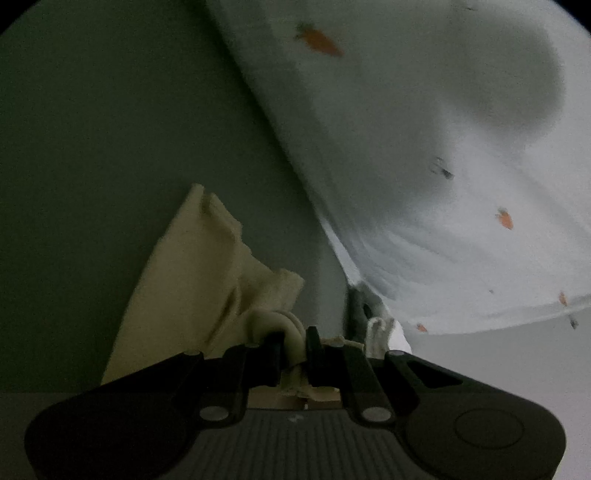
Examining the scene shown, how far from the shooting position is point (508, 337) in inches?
29.40

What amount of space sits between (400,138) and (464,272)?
39.9cm

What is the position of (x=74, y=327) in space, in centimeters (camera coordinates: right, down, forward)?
(-14.0, 4.3, 12.3)

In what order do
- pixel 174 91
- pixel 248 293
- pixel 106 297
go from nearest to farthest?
pixel 106 297
pixel 174 91
pixel 248 293

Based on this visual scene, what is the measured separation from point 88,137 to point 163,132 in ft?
0.27

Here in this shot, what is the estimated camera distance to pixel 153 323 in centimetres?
18.1

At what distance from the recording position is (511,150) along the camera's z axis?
0.33 metres

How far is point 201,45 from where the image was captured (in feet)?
0.83

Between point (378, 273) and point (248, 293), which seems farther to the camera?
point (378, 273)

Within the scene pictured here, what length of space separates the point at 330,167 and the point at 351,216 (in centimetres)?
12.2

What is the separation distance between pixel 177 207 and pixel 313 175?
0.28m

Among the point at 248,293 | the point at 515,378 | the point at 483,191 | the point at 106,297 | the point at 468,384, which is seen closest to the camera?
the point at 468,384

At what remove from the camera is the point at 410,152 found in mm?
369

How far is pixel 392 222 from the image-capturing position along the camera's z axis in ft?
1.61

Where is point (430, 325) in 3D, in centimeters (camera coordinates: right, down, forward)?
(43.2, 22.2, 82.2)

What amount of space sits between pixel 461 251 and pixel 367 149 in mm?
325

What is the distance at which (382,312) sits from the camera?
0.69m

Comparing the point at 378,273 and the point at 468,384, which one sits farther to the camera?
the point at 378,273

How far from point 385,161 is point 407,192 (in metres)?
0.07

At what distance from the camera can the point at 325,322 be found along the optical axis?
1.777ft

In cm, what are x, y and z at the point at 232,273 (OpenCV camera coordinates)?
(-6.9, 1.5, 27.2)

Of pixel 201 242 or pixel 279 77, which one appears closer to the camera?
pixel 201 242

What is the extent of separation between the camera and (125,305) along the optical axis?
16.4 cm
